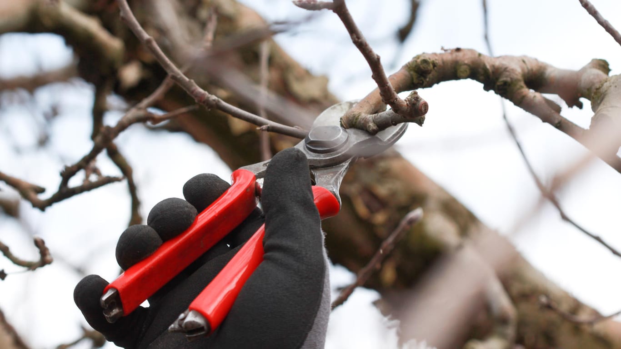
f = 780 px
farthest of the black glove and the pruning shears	The pruning shears.
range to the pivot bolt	0.475 metres.
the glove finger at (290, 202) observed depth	0.419 metres.
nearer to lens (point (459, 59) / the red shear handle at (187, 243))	The red shear handle at (187, 243).
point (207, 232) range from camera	0.449 metres.
